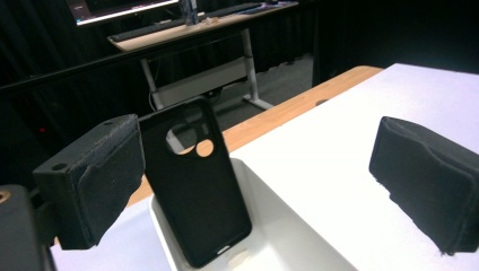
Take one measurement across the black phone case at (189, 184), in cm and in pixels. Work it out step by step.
Physical size ≈ 7.5 cm
Endpoints: (157, 197), (232, 169)
Apparent size = √((232 - 157)² + (197 - 169)²) = 80 px
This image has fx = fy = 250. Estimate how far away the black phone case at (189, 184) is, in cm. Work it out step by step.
Depth = focal length · physical size / apparent size = 250 · 7.5 / 80 = 23.4 cm
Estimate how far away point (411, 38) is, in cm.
118.0
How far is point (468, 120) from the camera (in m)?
0.393
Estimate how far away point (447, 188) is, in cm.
6.4
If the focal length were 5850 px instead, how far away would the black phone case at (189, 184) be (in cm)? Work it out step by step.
Depth = focal length · physical size / apparent size = 5850 · 7.5 / 80 = 548.4 cm
